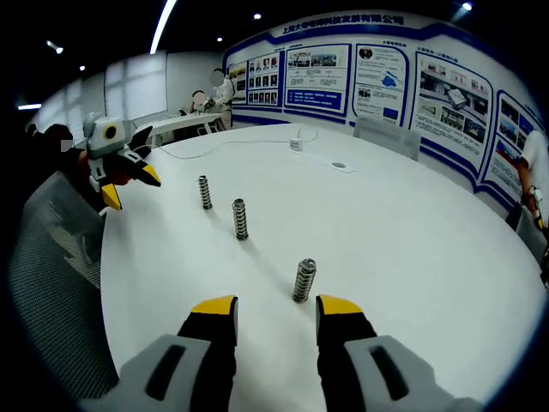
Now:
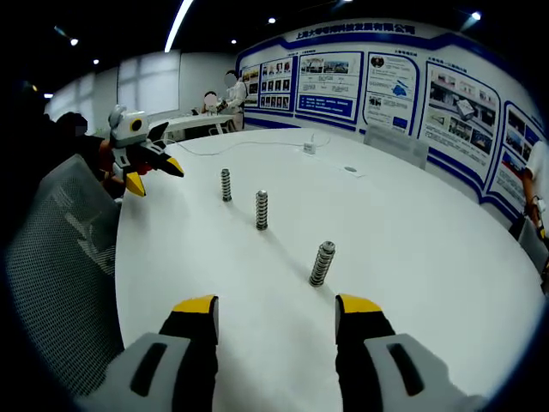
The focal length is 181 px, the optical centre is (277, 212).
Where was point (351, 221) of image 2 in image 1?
[339, 223]
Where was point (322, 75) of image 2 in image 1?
[309, 69]
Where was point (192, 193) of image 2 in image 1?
[172, 202]
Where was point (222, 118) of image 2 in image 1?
[210, 117]
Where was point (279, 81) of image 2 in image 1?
[266, 77]
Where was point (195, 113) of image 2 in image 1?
[183, 114]
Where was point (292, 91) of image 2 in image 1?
[280, 86]
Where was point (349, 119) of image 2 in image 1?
[339, 112]
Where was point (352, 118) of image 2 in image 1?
[341, 110]
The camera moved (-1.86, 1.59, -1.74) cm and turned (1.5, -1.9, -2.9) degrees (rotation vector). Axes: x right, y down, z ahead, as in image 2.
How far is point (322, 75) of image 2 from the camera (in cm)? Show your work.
Match in image 1: (309, 69)
Lens distortion: too large to triangulate
Depth by eye ≈ 206.8 cm
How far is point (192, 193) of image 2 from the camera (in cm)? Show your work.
Match in image 1: (172, 202)
Lens distortion: too large to triangulate
Depth by eye ≈ 33.5 cm
